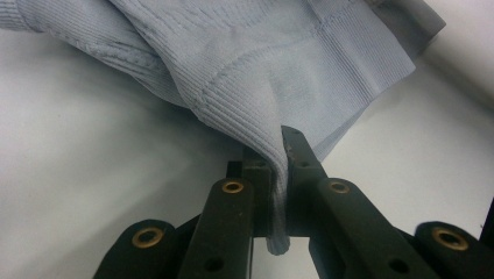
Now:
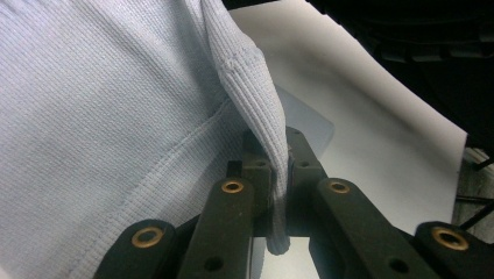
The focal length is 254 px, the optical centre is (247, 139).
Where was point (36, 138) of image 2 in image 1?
out of view
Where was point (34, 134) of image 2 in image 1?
out of view
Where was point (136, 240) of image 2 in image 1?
on the gripper
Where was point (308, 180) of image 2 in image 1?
on the gripper
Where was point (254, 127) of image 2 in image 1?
moved
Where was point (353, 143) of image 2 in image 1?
[453, 44]
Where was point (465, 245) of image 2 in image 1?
on the gripper
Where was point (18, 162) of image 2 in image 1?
out of view
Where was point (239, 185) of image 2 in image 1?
on the gripper
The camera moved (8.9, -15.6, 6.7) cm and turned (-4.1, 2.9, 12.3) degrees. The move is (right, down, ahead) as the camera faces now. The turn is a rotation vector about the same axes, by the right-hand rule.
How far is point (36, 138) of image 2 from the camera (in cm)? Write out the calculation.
Same point in image 1: out of view, so can't triangulate
Depth by eye ≈ 10.2 cm
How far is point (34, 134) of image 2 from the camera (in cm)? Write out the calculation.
Same point in image 1: out of view, so can't triangulate
Depth by eye ≈ 10.2 cm
